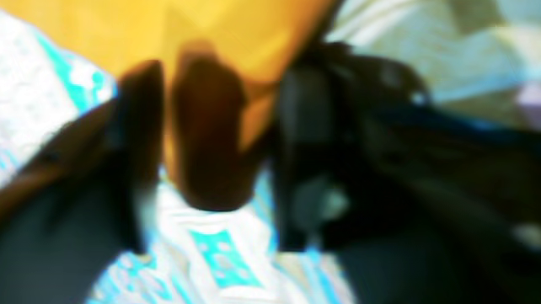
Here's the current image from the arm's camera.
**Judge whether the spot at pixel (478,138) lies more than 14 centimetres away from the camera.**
no

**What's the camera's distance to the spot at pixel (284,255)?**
15.9 centimetres

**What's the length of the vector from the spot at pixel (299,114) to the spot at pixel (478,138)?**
3.6 centimetres

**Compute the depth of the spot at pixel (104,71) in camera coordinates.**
16.5 centimetres

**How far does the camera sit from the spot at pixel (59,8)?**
15.9 centimetres

